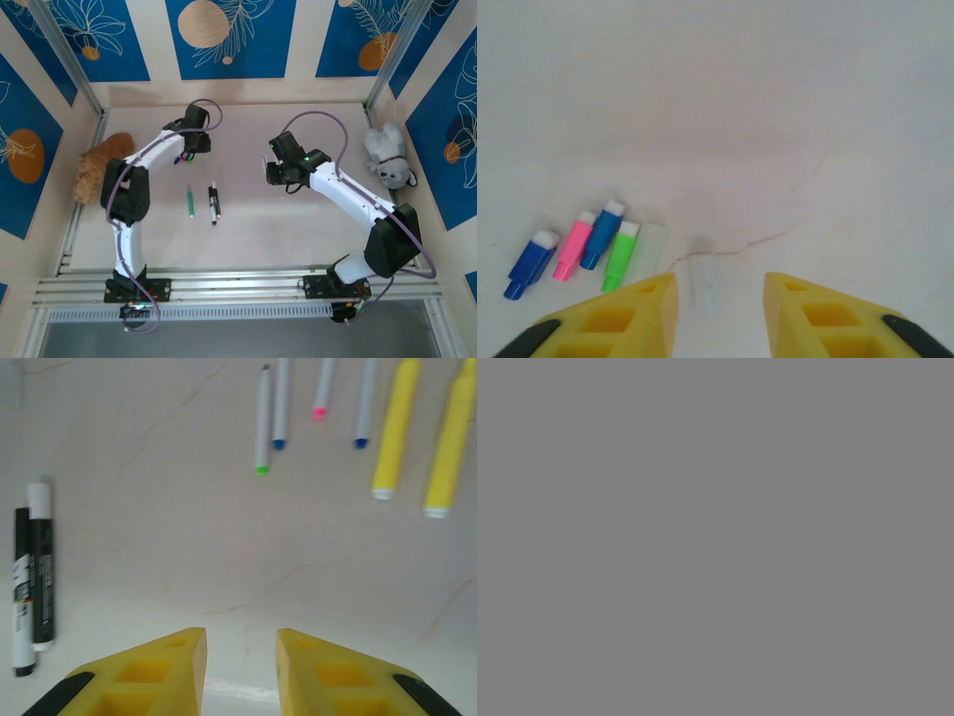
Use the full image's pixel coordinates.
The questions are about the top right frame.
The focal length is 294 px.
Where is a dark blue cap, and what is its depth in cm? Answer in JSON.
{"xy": [530, 263], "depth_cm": 16.3}
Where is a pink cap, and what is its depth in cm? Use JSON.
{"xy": [574, 244], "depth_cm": 16.5}
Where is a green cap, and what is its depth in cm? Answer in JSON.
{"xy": [620, 255], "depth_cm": 16.8}
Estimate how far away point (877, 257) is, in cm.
19.2
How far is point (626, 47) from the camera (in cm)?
19.2
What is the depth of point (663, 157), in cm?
18.7
